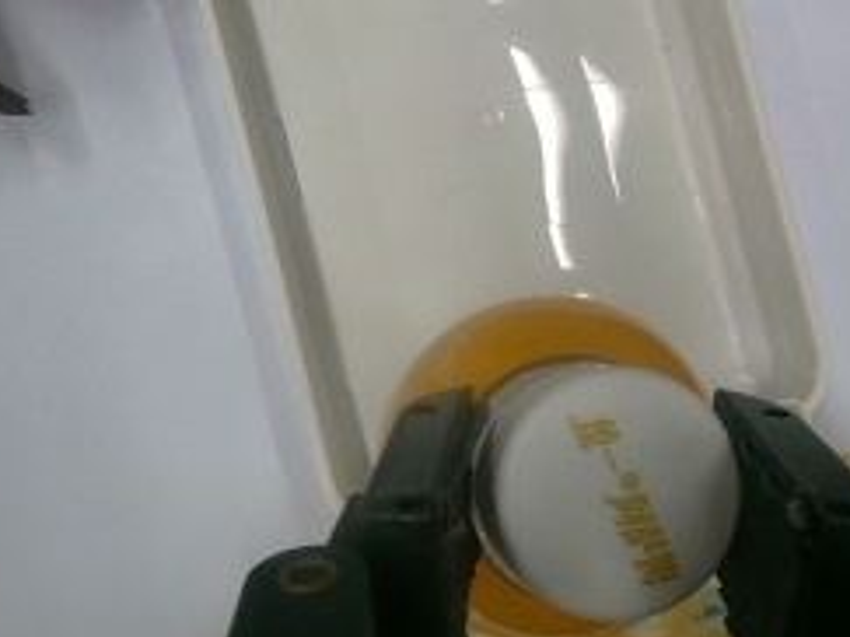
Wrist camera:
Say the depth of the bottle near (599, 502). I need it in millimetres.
90 millimetres
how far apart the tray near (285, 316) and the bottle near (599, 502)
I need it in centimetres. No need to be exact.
22 centimetres
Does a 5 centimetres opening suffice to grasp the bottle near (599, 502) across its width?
yes
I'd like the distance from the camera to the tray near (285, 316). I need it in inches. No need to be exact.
11 inches
